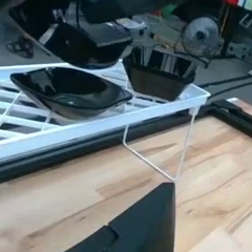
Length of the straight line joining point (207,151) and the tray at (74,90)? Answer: roughly 36.5 centimeters
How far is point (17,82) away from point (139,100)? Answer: roughly 14.3 centimeters
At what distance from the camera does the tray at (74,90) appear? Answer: roughly 37.5 centimeters
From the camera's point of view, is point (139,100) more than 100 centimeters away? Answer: no
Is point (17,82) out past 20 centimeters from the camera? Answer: yes
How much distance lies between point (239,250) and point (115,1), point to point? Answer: roughly 34.0 centimeters
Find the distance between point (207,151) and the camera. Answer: roughly 65.8 centimeters
